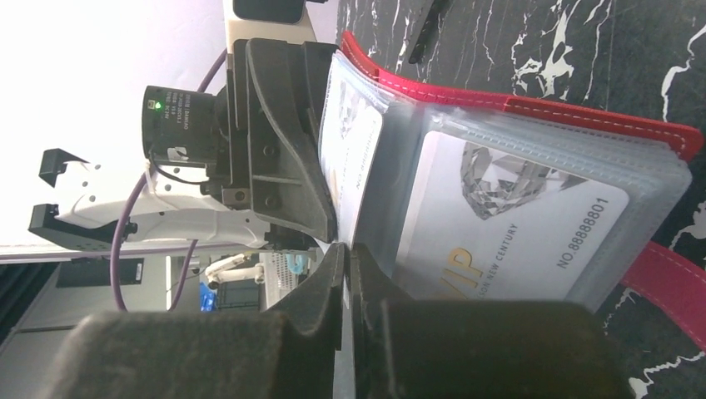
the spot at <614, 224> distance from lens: 82 millimetres
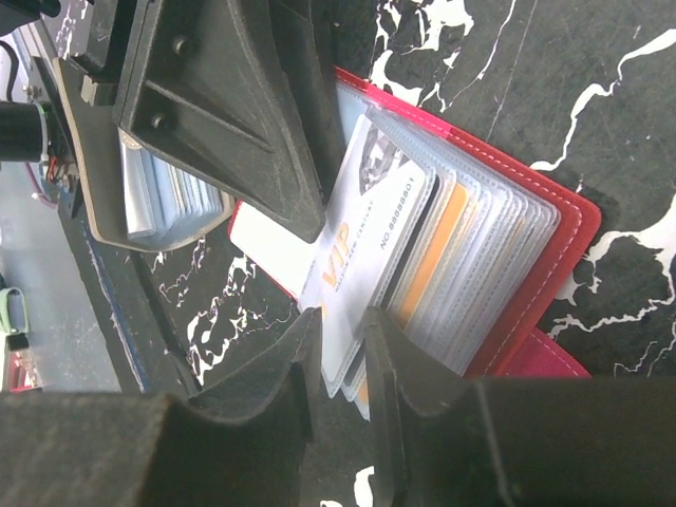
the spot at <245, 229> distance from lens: 229 millimetres
